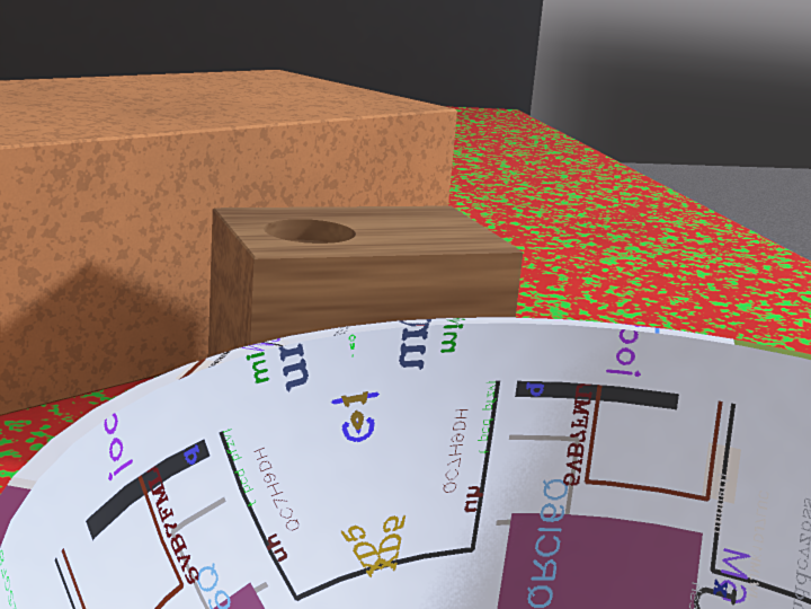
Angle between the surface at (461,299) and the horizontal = 90 deg
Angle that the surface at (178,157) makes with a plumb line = 0 deg
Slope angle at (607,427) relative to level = 70 deg
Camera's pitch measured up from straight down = 72 deg
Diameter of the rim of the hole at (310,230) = 1 in
